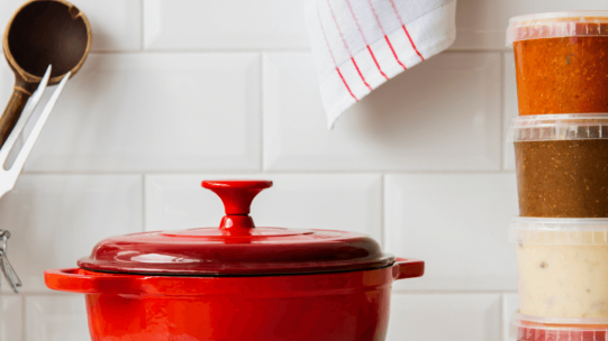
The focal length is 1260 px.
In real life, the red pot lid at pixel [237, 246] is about 241 millimetres long.
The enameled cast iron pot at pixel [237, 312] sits 950 millimetres from the camera.
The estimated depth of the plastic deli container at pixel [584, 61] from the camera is 996 millimetres.
